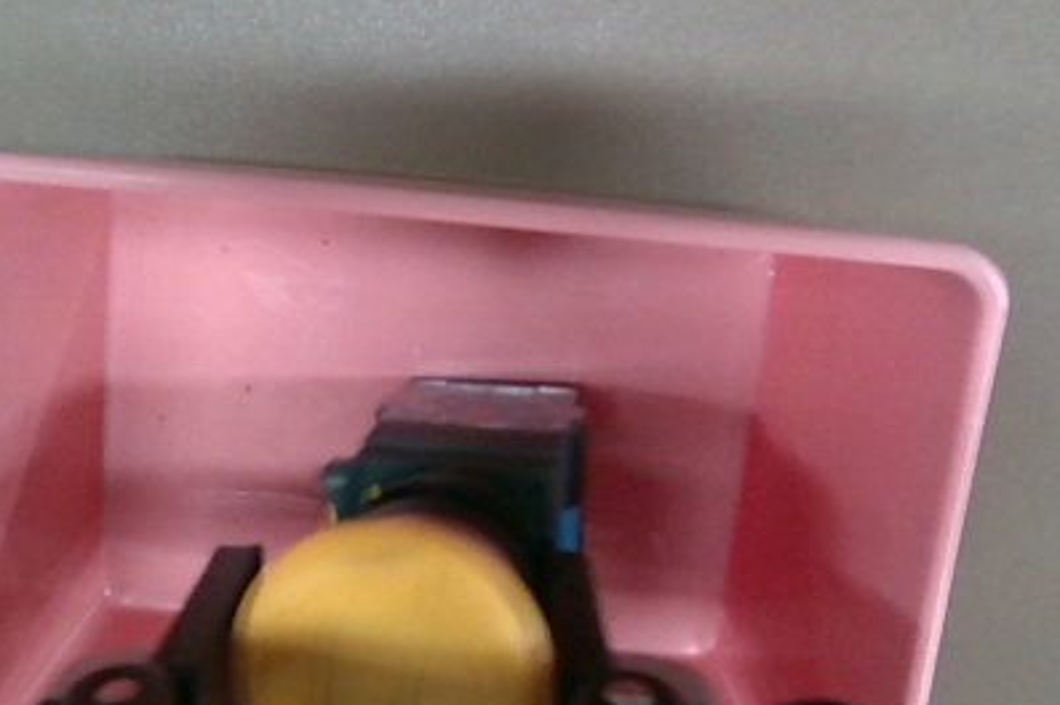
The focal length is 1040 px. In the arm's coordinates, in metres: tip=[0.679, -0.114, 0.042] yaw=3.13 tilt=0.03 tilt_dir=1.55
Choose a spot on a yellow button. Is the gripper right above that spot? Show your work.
Yellow button: pixel (401, 663)
Spot straight below the gripper: (406, 612)
Gap right in the image ≈ 0.002 m
Gap up in the image ≈ 0.017 m (as if seen from straight overhead; perspective puts the point's pixel below the landing spot)
Image right, in the arm's axes = (cos(yaw), sin(yaw)) = (cos(3.13), sin(3.13)) = (-1.000, 0.012)
Image up, in the arm's axes = (-sin(yaw), cos(yaw)) = (-0.012, -1.000)
Move = gap right × image right + gap up × image up = 0.002 × (-1.000, 0.012) + 0.017 × (-0.012, -1.000) = (-0.002, -0.017) m
Goal = tip + move = (0.679, -0.114) + (-0.002, -0.017) = (0.677, -0.131) m
Length of the move = √((-0.002)² + (-0.017)²) = 0.017 m
Lined up (within 0.02 m)? 0.017 < 0.02, so yes
